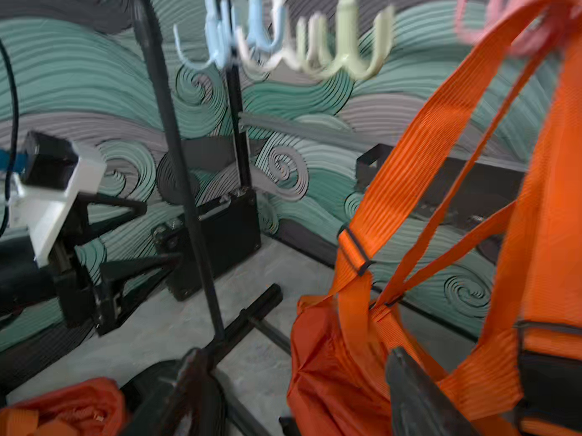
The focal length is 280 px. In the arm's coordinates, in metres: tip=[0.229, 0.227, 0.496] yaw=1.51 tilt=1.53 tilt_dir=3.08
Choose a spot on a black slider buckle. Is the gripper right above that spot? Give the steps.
Black slider buckle: at (359, 261)
Spot straight below the gripper: below the image
Error right in the image: about 0.062 m
Error up in the image: about 0.141 m
Image right, in the arm's axes = (cos(yaw), sin(yaw)) = (cos(1.51), sin(1.51)) = (0.061, 0.998)
Image up, in the arm's axes = (-sin(yaw), cos(yaw)) = (-0.998, 0.061)
Move = error right * image right + error up * image up = 0.062 * (0.061, 0.998) + 0.141 * (-0.998, 0.061) = (-0.137, 0.070) m
New position = tip + move = (0.229, 0.227) + (-0.137, 0.070) = (0.092, 0.297) m
Distance to move = sqrt((-0.137)^2 + 0.070^2) = 0.154 m
Lined up (within 0.02 m)? 0.154 >= 0.02, so no
